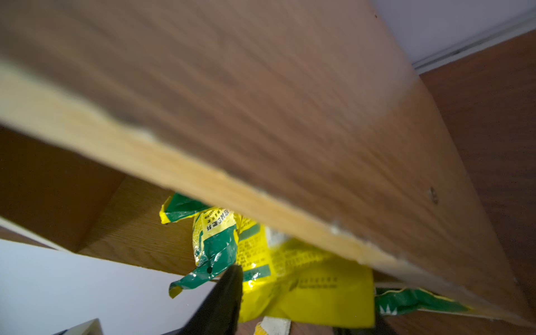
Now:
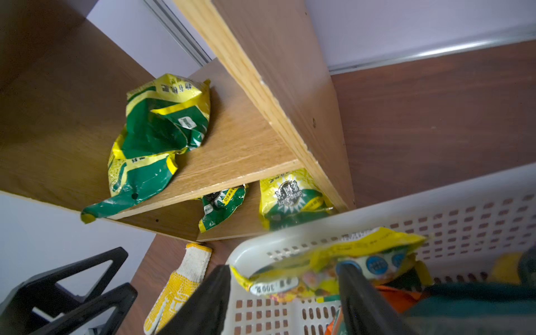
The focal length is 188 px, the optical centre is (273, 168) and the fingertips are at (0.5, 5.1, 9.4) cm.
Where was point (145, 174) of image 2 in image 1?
[218, 243]
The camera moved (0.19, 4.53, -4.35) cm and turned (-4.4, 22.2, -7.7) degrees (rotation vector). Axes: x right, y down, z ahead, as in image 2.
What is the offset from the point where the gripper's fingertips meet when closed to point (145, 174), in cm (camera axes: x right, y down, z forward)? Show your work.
Same point in image 1: (218, 243)
Lens distortion: small, but non-square pixels can throw off triangulation
Depth ≈ 23.1 cm
Right of the camera = (x - centre x) × depth / focal length = (145 - 273) × 23.1 / 188 = -15.7 cm
Down from the camera = (y - centre y) × depth / focal length = (174 - 168) × 23.1 / 188 = 0.7 cm
From the fingertips = (right, down, depth) - fingertips = (-15.7, 0.7, 23.1) - (0.5, 5.1, 9.4) = (-16.2, -4.4, 13.7) cm
If I closed now, would that point be between the fingertips? no
